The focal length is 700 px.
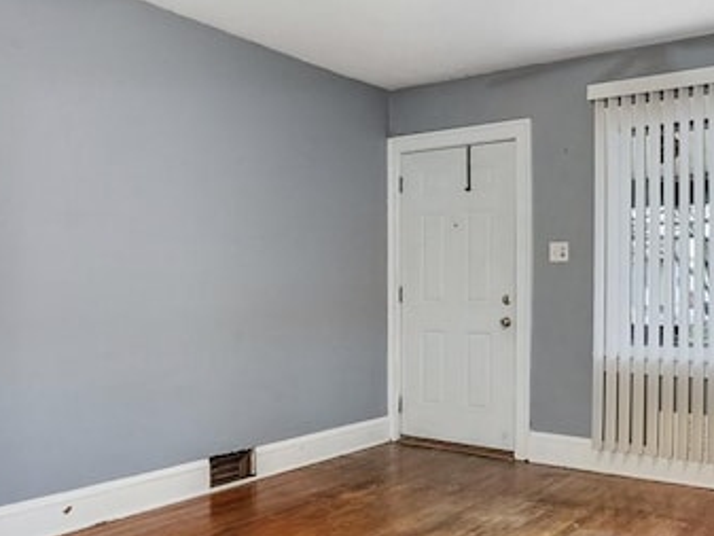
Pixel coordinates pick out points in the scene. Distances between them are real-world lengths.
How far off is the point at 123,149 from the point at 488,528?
8.34 feet

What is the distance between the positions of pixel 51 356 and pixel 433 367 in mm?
2574

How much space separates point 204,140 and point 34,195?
100cm

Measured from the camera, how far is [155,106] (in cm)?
373

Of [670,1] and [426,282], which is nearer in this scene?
[670,1]

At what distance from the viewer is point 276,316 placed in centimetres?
433

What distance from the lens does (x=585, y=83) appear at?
14.0 ft

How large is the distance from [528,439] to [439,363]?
0.84 m

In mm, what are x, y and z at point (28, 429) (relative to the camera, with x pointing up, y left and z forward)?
(-706, 1423, 3198)

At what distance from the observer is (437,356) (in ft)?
16.3

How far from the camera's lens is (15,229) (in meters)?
3.18

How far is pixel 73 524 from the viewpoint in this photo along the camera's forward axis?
332 centimetres

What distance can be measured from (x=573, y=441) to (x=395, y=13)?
273cm

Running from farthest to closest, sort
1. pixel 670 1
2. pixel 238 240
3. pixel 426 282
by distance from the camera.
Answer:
pixel 426 282, pixel 238 240, pixel 670 1

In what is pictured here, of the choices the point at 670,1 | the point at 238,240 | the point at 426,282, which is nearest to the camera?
the point at 670,1

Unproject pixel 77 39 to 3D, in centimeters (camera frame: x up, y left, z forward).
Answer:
(107, 129, 342)

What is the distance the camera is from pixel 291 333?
4418 millimetres

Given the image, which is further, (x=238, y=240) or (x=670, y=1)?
(x=238, y=240)

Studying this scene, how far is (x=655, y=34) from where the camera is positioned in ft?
12.6

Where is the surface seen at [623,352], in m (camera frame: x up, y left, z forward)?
(-0.50, -1.59, 4.03)

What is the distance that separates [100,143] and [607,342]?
298cm

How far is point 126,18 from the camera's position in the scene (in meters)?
3.61

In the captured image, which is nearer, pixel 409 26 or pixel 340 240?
pixel 409 26
